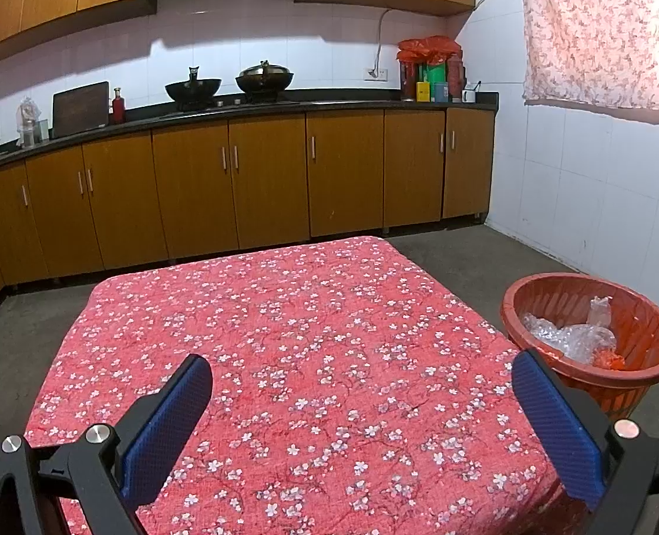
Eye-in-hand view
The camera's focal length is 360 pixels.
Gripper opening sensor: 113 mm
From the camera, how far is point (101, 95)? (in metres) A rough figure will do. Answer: 1.7 meters
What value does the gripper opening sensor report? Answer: 113 mm
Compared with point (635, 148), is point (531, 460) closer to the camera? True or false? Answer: true
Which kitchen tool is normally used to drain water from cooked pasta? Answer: A colander
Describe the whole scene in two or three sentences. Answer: A two-fingered gripper with blue pads is held open in front of a surface covered by a red cloth with small white flowers. Behind it, brown cabinets run under a dark counter with two dark pans, a dark board and various containers on it. To the right, a reddish plastic basket holding clear plastic stands near a white tiled wall with a patterned curtain.
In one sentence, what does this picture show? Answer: It shows a kitchen seen from behind an open gripper, with a flowery red cloth in front and brown cabinets along the back.
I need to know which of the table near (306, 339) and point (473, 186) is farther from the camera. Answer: point (473, 186)
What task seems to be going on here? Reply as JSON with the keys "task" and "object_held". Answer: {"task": "unclear; the open gripper is facing a cloth-covered surface", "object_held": null}
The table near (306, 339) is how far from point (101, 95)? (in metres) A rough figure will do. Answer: 2.2 meters
